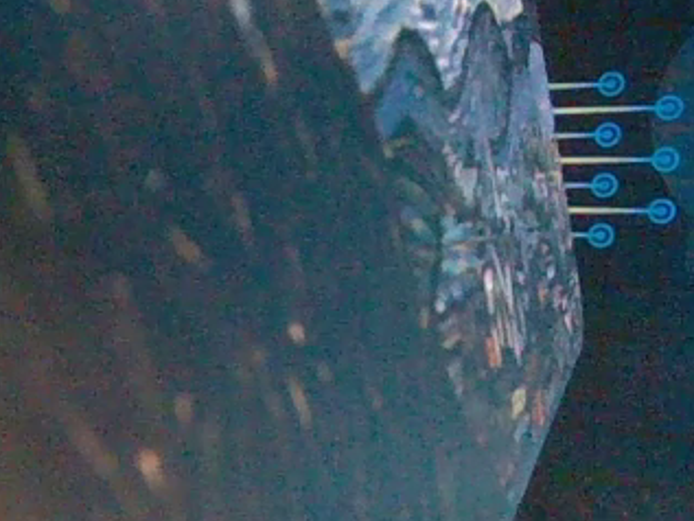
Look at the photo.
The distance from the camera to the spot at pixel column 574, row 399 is 668 mm.
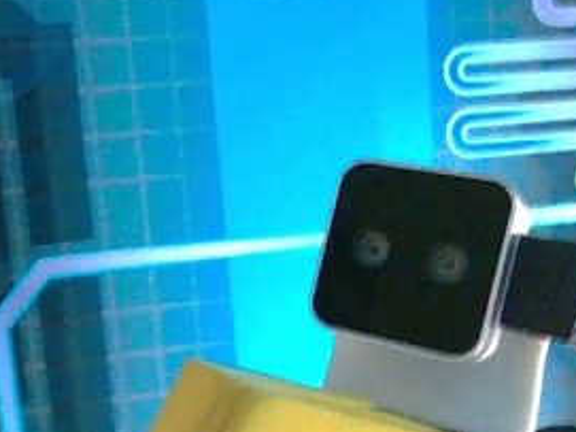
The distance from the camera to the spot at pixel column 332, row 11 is 726 mm.
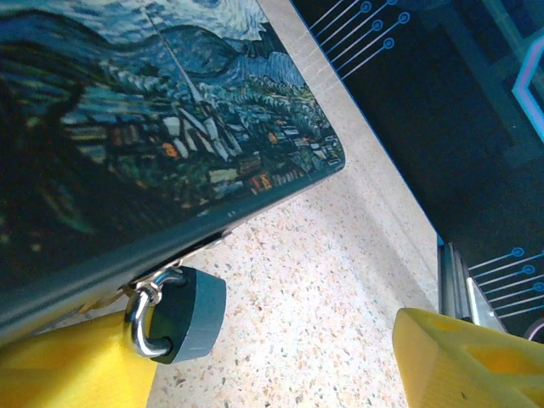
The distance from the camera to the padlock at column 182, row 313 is 85 mm.
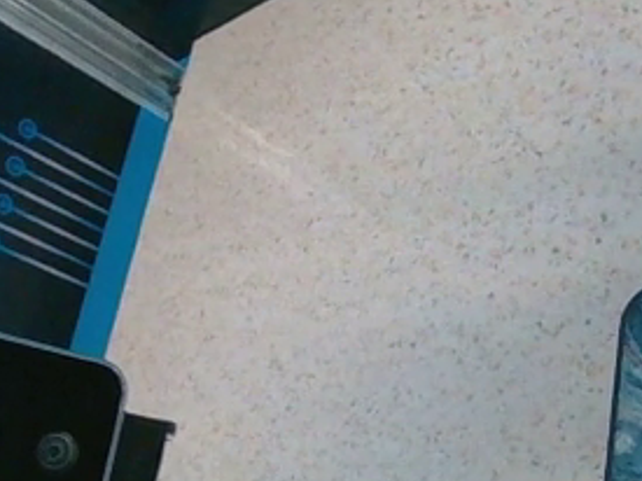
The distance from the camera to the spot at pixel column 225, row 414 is 581 mm.
